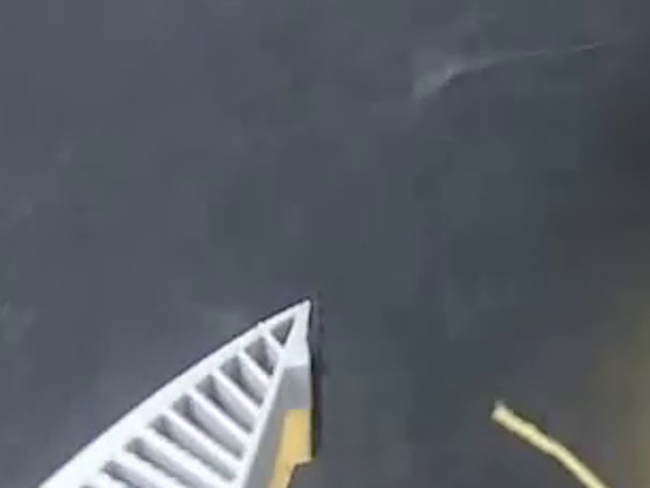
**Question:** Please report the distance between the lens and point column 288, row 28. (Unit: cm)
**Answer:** 19.4 cm

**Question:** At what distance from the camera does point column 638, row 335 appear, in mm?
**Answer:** 179 mm

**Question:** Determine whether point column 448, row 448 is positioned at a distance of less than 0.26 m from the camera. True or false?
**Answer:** True

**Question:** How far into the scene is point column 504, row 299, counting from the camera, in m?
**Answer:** 0.186 m

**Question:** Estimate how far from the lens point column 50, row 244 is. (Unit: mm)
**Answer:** 216 mm

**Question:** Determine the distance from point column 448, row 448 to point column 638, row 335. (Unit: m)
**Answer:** 0.044 m

